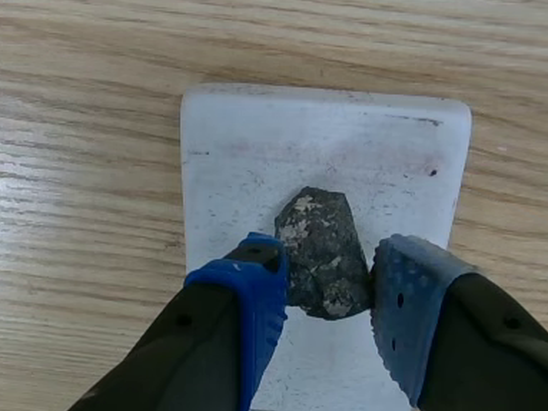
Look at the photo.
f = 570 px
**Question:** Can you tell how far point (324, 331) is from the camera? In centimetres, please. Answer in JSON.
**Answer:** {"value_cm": 13.9}

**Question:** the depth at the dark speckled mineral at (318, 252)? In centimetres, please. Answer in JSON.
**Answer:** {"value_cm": 13.8}

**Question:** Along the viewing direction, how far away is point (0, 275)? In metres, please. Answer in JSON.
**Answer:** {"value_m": 0.158}

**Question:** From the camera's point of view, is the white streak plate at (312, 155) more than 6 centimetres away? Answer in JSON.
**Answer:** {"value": true}

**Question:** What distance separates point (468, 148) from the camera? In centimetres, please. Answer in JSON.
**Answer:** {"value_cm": 13.1}

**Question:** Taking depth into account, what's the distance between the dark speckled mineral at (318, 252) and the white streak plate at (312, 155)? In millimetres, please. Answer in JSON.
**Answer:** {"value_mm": 27}

